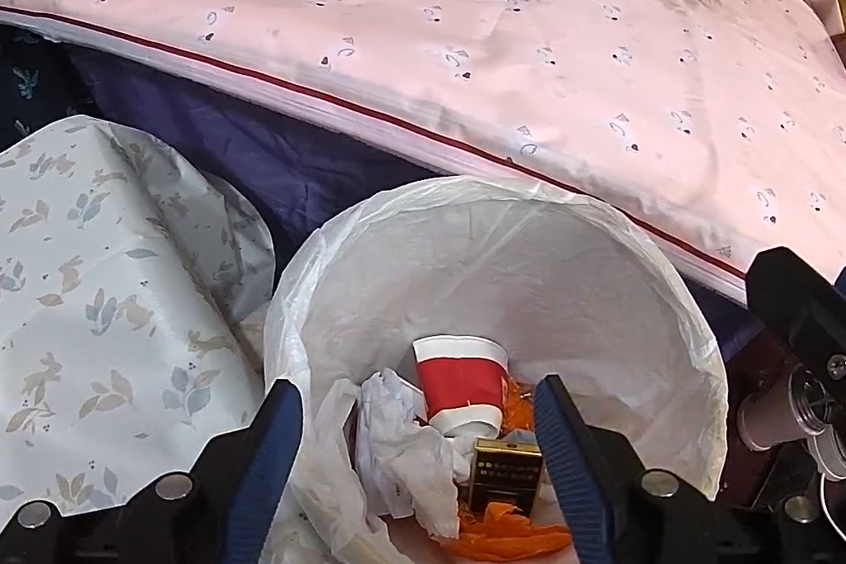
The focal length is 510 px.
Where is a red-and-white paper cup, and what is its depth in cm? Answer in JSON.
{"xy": [461, 382], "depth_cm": 40.7}
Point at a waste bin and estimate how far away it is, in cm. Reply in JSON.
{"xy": [702, 345], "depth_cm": 26.3}
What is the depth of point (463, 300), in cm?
40.1
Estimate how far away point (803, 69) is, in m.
0.474
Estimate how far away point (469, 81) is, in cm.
33.3
